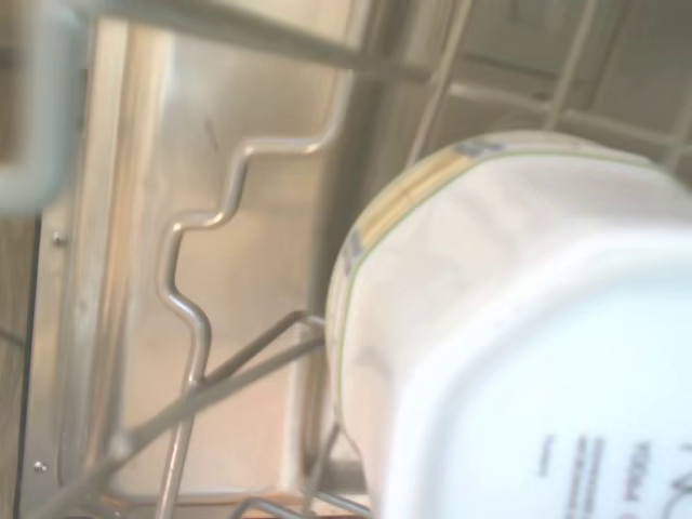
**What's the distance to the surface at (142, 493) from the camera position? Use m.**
Around 0.369 meters

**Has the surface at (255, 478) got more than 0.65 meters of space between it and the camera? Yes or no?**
No

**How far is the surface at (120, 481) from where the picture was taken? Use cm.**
Around 36.7 centimeters

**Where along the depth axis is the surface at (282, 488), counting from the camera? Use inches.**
Around 14.6 inches

